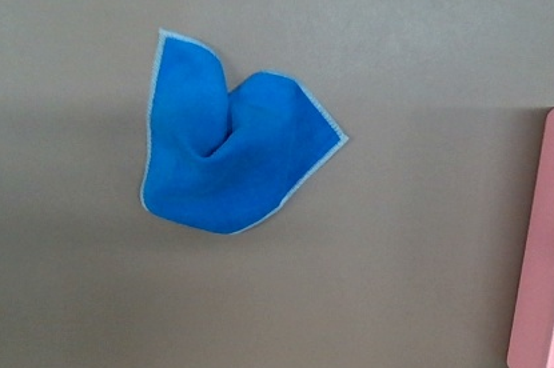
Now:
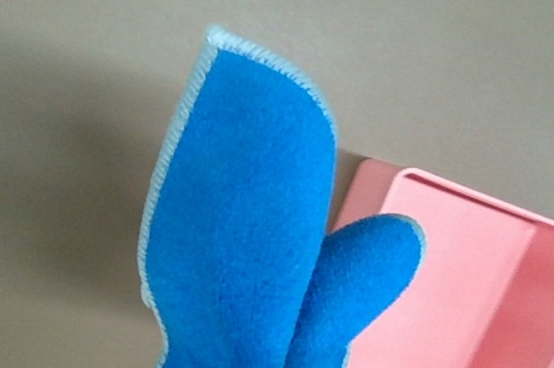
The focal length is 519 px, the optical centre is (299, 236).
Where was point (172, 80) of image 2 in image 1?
[361, 98]
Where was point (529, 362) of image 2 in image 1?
out of view
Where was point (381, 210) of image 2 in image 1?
out of view
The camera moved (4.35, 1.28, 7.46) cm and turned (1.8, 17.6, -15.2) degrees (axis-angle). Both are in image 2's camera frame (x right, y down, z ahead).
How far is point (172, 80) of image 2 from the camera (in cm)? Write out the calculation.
In image 1: (361, 98)
Lens distortion: small
With the camera's turn undone = (361, 98) rotated by (-1.8, -17.6, 15.2) degrees = (234, 115)
Parallax in x = 234 - 172 = 62 px
Pixels from centre = 234 - 299 = -65 px
Depth = (focal length * move right - pixels from centre * move ahead) / parallax = (519 * 4.35 - (-65) * 7.46) / 62 = (2257.65 - (-484.9)) / 62 = 2742.55 / 62 = 44.2 cm
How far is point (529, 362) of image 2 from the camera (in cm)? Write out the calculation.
In image 1: out of view, so can't triangulate
Depth ~ 53.3 cm
